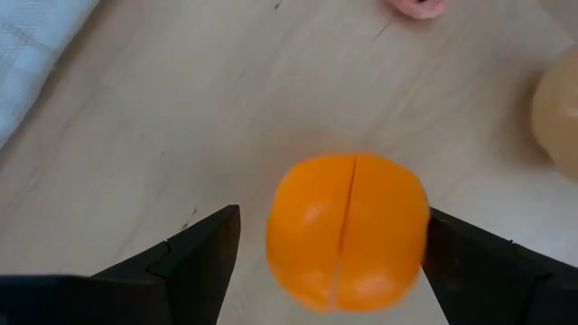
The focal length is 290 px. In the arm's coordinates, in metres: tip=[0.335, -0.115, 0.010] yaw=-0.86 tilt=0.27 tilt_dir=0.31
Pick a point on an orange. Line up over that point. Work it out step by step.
Orange: at (348, 230)
Spot straight below the gripper: (318, 216)
Error right in the picture ~ 0.003 m
Error up in the picture ~ 0.002 m
Picture right, in the arm's axes = (cos(yaw), sin(yaw)) = (cos(-0.86), sin(-0.86)) = (0.652, -0.758)
Picture up, in the arm's axes = (-sin(yaw), cos(yaw)) = (0.758, 0.652)
Move = error right * picture right + error up * picture up = 0.003 * (0.652, -0.758) + 0.002 * (0.758, 0.652) = (0.003, -0.001) m
Target = tip + move = (0.335, -0.115) + (0.003, -0.001) = (0.338, -0.116) m
Length of the move = sqrt(0.003**2 + (-0.001)**2) = 0.003 m
Lined up before moving (within 0.02 m)? 0.003 < 0.02, so yes
